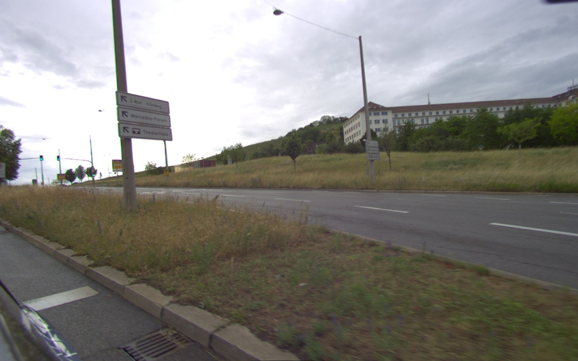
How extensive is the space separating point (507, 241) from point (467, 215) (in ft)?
10.6

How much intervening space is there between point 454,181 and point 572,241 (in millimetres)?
14667

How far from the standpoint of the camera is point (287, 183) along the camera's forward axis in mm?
27719

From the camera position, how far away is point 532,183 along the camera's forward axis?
1597 cm

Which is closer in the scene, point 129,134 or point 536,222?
point 536,222

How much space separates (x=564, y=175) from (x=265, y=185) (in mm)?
21669

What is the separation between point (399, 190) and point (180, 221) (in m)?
15.8

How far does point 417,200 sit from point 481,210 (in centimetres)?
358

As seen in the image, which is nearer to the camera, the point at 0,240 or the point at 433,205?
the point at 0,240

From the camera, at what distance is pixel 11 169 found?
122 ft

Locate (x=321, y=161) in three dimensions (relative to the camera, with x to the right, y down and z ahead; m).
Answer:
(6.30, -3.03, 51.61)

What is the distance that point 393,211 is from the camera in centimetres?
996

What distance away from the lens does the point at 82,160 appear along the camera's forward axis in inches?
2636

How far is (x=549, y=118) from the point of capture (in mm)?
53421

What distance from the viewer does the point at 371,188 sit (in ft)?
70.8

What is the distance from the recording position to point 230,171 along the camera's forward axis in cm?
5292

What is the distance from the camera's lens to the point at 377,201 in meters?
13.2

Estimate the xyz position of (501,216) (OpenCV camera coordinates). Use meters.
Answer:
(6.01, 1.00, 8.30)

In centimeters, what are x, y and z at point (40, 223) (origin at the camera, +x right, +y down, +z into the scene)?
(-692, 122, 852)

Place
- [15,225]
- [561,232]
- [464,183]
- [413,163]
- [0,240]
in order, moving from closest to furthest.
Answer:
1. [561,232]
2. [0,240]
3. [15,225]
4. [464,183]
5. [413,163]

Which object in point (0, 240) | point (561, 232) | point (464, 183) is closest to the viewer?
point (561, 232)

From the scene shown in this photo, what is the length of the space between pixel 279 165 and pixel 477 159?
2981 centimetres
